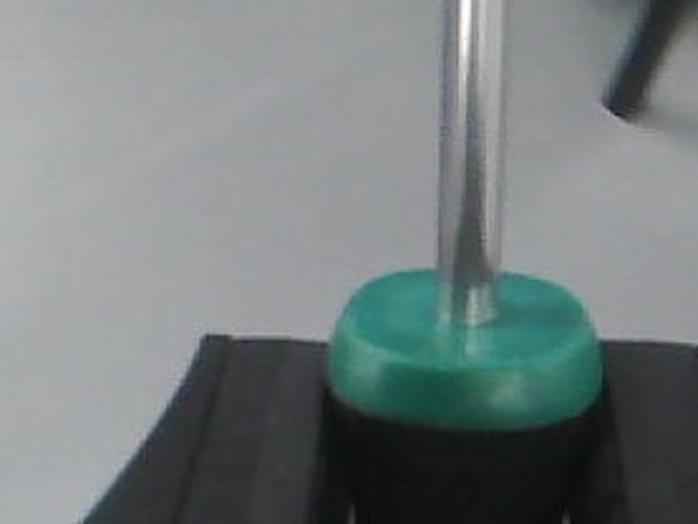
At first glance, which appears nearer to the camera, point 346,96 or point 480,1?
point 480,1

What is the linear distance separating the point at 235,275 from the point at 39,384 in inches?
9.21

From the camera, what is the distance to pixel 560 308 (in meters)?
0.12

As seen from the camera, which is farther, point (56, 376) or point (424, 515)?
point (56, 376)

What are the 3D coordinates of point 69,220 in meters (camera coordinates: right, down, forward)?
(-0.331, -0.053, 1.538)

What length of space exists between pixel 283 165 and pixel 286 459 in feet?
4.81

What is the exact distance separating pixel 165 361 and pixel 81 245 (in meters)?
0.21

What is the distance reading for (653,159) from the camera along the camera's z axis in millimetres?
1485

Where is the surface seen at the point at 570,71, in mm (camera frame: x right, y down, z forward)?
(286, -246, 1594)

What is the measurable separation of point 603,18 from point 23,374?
85.4 cm

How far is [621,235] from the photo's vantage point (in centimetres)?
142.2

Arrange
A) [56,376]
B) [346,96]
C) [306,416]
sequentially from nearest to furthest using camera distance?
1. [306,416]
2. [56,376]
3. [346,96]

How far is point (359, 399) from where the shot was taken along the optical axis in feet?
0.36

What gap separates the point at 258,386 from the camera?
11.1 cm

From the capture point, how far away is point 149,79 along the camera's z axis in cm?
168.3

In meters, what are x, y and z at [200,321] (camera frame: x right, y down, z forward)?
(-0.163, 0.063, 1.421)

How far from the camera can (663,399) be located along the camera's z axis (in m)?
0.11

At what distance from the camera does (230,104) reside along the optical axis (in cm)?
164.0

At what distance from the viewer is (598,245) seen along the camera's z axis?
1.42 metres

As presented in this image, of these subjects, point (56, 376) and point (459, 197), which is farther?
point (56, 376)

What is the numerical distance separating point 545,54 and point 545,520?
5.097 feet

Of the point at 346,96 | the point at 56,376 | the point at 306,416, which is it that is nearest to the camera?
the point at 306,416

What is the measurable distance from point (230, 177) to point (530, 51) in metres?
0.42
